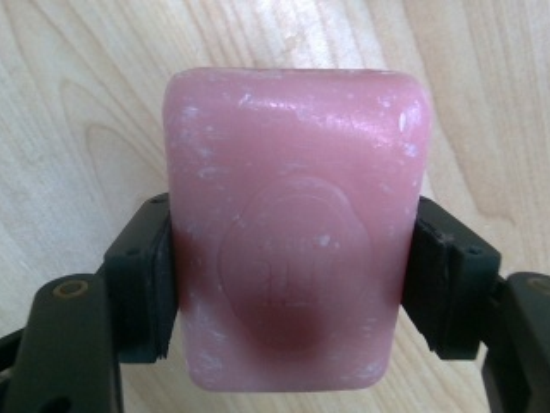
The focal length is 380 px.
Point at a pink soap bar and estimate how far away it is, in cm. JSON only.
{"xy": [296, 143], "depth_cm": 6.2}
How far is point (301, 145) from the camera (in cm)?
6.3
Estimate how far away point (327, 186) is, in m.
0.066
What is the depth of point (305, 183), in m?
0.065
